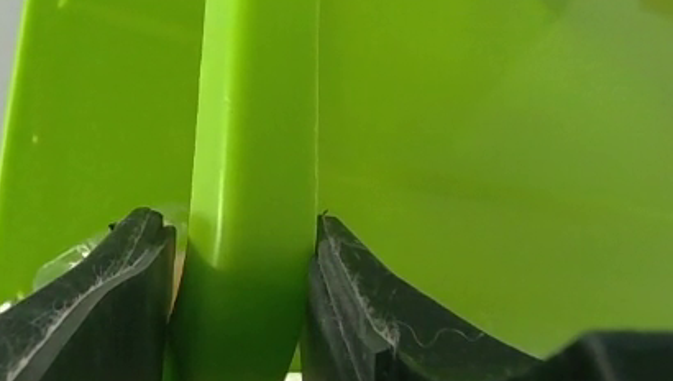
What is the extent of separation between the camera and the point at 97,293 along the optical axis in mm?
88

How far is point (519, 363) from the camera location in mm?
74

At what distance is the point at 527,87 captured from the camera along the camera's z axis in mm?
199

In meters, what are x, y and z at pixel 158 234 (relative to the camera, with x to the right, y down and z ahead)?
(-0.031, 0.007, 0.120)

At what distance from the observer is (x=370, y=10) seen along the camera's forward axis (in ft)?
0.55

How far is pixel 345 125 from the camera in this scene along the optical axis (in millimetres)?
155

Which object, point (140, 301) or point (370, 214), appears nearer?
point (140, 301)

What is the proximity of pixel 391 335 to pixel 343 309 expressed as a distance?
1.3 cm

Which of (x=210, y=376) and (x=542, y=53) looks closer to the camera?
(x=210, y=376)

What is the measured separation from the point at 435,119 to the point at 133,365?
10.3 cm

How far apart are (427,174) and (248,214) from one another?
0.193ft

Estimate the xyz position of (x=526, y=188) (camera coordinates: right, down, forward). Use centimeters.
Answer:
(4.7, -0.1, 18.8)

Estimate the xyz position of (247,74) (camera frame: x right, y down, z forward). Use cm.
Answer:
(-1.6, -2.1, 12.8)

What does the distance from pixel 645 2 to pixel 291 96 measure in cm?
17.5

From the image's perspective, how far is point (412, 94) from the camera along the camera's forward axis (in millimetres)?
171

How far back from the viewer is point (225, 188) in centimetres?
12.0

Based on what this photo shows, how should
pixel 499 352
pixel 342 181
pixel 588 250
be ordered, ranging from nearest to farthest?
pixel 499 352 < pixel 342 181 < pixel 588 250

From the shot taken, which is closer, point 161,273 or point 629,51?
point 161,273

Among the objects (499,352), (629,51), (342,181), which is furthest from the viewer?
(629,51)

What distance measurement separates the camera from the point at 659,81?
246 mm

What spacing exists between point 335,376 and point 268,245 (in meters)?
0.04

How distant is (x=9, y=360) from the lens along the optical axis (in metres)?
0.07

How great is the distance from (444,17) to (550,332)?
82 mm
